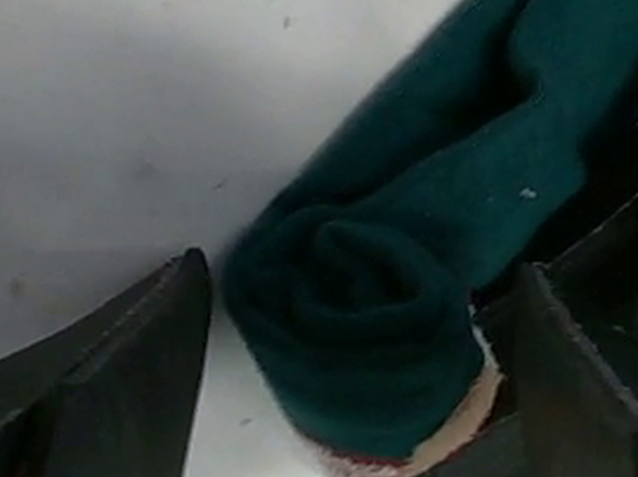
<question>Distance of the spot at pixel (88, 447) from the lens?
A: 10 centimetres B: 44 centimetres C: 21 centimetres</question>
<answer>A</answer>
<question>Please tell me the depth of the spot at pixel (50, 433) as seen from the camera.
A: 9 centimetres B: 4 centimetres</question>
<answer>A</answer>
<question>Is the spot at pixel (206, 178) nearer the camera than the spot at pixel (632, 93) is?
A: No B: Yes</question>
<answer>B</answer>
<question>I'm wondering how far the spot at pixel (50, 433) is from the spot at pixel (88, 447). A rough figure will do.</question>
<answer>1 centimetre.</answer>
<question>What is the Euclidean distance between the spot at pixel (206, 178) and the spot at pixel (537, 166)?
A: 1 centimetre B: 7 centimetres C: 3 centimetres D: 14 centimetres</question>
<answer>B</answer>
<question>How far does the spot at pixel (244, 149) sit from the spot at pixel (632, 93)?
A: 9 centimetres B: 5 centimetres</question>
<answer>A</answer>
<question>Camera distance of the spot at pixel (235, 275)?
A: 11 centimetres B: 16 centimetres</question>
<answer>B</answer>
